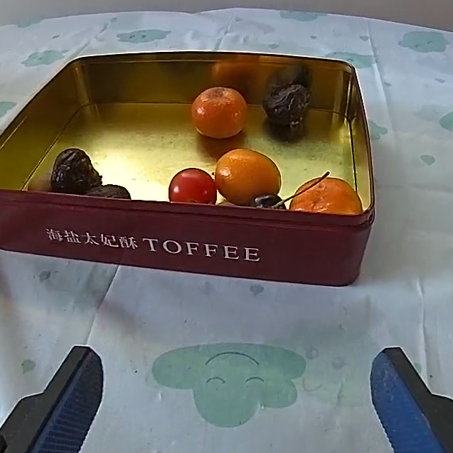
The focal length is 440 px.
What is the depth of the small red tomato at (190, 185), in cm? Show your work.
True size ≈ 2.8 cm
Endpoints: (169, 184), (216, 187)
Size in the image = √((216 - 169)² + (187 - 184)²) = 47 px
Depth = focal length × true size / size in the image = 440 × 2.8 / 47 = 26.2 cm
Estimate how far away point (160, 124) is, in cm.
34.6
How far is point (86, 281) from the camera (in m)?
0.239
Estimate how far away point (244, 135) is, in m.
0.330
